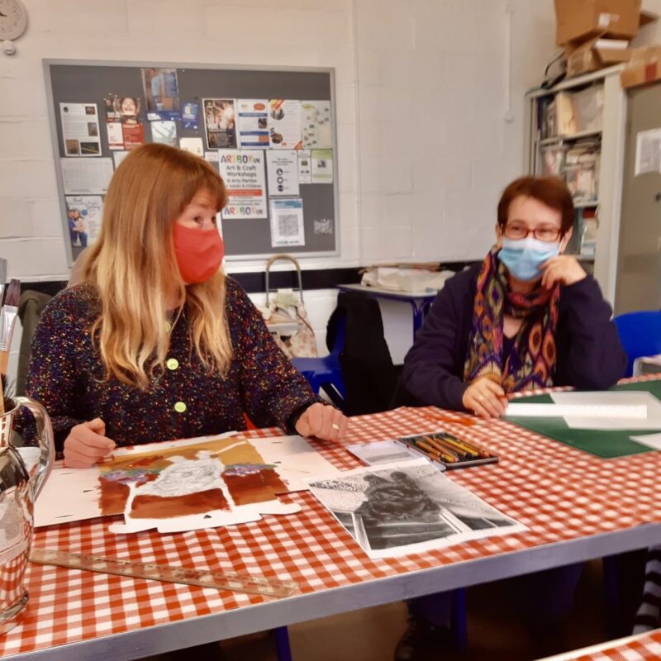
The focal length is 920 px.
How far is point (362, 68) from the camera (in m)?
3.645
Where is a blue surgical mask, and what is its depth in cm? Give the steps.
Location: (526, 256)
Edge pixels: (500, 259), (558, 252)
Apparent span = √((558 − 500)² + (259 − 252)²) = 58 px
Physical span ≈ 12.9 cm
Distance from the camera = focal length × physical span / apparent span = 920 × 12.9 / 58 = 204.6 cm
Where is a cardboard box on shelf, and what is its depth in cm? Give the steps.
Location: (593, 56)
Edge pixels: (567, 60), (631, 49)
Apparent span = √((631 − 567)² + (60 − 49)²) = 65 px
Physical span ≈ 24.5 cm
Distance from the camera = focal length × physical span / apparent span = 920 × 24.5 / 65 = 346.8 cm
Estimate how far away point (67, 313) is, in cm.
178.9
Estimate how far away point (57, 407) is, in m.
1.769
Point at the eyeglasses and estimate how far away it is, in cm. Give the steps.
Location: (535, 232)
Edge pixels: (503, 230), (560, 235)
Apparent span = √((560 − 503)² + (235 − 230)²) = 57 px
Physical span ≈ 12.6 cm
Distance from the camera = focal length × physical span / apparent span = 920 × 12.6 / 57 = 203.4 cm
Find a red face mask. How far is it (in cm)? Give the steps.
Location: (197, 253)
Edge pixels: (192, 228), (203, 281)
Apparent span = √((203 − 192)² + (281 − 228)²) = 54 px
Physical span ≈ 10.8 cm
Distance from the camera = focal length × physical span / apparent span = 920 × 10.8 / 54 = 184.0 cm
